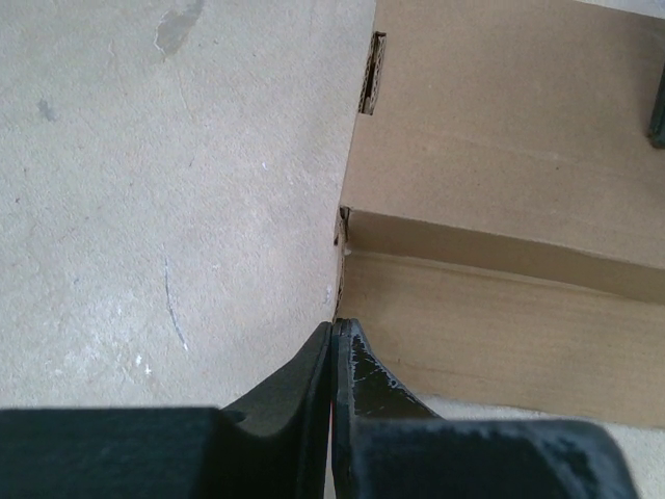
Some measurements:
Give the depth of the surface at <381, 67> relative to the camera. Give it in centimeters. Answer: I'd estimate 14.0 centimeters.
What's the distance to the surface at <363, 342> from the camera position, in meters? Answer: About 0.120 meters.
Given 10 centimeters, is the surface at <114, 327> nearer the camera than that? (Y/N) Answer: N
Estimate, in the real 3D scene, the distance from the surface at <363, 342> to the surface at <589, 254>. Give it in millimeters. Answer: That's roughly 75 millimeters.
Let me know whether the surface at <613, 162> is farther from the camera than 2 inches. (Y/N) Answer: Y
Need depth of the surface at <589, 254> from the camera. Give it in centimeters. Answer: I'd estimate 13.1 centimeters.
